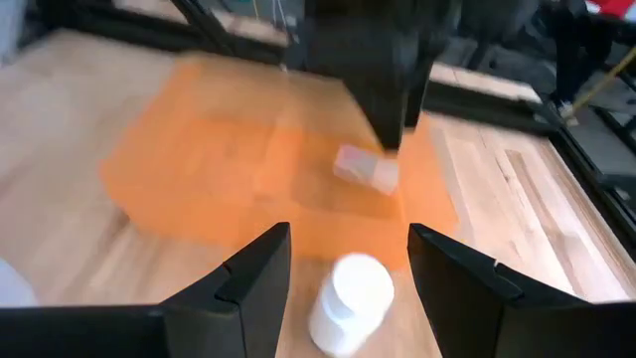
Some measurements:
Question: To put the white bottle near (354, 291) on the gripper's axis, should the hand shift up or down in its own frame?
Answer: down

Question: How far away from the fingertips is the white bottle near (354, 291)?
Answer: 83mm

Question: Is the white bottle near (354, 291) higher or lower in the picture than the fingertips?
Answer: lower

